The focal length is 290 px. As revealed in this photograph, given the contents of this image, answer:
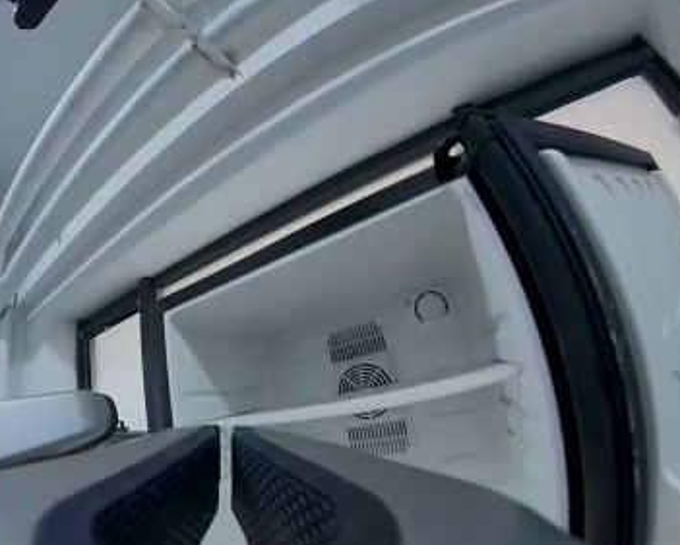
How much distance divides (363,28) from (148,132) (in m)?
0.799

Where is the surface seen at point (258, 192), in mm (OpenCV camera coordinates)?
(-291, -303, 1054)

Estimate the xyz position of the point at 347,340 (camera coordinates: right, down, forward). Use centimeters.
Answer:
(1.4, 10.3, 45.7)

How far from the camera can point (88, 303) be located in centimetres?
136.5

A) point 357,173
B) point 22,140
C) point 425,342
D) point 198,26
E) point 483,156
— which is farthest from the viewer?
point 22,140

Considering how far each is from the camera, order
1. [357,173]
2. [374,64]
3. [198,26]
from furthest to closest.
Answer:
[357,173] > [374,64] > [198,26]

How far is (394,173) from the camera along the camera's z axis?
42.43 inches

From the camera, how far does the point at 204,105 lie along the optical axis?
86.1 cm

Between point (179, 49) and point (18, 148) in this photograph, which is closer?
point (179, 49)

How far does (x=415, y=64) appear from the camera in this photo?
2.575 ft

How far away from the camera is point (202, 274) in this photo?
50.87 inches

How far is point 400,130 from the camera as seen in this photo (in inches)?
39.71

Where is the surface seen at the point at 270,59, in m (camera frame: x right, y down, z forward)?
(-0.173, -0.684, 0.814)

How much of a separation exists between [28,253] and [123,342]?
0.780 m

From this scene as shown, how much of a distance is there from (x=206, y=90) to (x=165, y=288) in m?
1.045

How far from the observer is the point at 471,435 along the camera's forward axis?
366mm

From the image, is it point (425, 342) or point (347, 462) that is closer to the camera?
point (347, 462)

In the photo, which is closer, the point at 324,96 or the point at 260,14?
the point at 260,14

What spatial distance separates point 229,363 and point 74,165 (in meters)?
1.097

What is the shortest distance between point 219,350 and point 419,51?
3.163ft

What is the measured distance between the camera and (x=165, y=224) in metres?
1.010

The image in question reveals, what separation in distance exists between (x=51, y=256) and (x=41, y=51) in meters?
1.394

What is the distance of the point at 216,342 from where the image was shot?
39.5 centimetres
